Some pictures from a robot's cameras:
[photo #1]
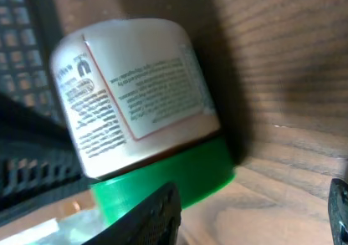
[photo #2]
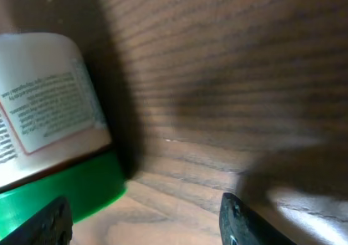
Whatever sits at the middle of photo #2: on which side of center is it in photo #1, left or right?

right

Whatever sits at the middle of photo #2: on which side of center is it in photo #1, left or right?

right

